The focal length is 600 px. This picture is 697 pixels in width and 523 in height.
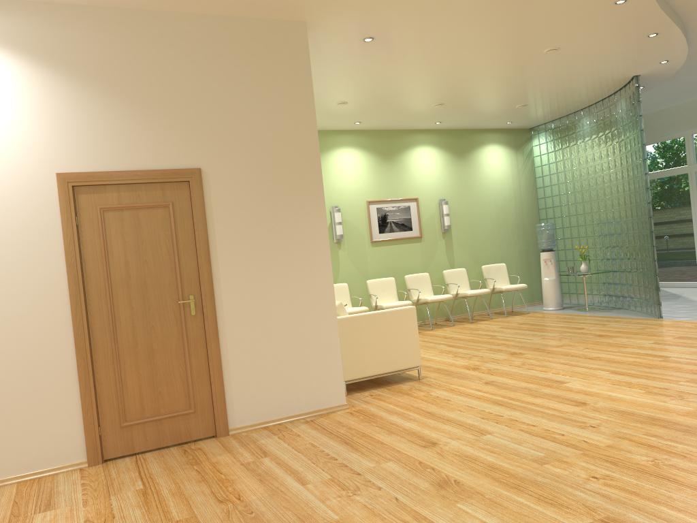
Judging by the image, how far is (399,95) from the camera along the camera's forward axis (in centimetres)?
802

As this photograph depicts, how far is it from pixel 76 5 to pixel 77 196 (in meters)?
1.40

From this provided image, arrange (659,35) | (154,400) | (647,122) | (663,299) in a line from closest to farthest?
(154,400), (659,35), (663,299), (647,122)

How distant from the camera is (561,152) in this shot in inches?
425

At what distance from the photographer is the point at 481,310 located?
10.9 meters

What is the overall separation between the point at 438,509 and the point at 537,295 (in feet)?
29.5

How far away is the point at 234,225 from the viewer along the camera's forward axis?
191 inches

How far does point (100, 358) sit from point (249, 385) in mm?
1147

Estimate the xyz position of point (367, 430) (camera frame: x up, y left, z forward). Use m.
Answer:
(-1.27, -0.14, 4.51)

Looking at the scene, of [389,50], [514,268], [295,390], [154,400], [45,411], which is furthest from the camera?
[514,268]

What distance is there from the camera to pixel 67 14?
439 centimetres

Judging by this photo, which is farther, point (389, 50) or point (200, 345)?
point (389, 50)

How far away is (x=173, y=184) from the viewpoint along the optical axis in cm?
467

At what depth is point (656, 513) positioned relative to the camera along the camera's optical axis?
2761 mm

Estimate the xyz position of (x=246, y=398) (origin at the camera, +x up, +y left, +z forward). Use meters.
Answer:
(-1.10, 0.82, 4.85)

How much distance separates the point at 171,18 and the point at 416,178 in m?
6.26

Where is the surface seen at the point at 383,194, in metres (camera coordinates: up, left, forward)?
(1.12, -0.59, 10.12)

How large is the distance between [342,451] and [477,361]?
294 cm

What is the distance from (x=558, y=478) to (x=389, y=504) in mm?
935

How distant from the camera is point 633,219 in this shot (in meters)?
9.01

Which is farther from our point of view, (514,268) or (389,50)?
(514,268)

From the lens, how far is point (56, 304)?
169 inches

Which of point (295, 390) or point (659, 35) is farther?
point (659, 35)
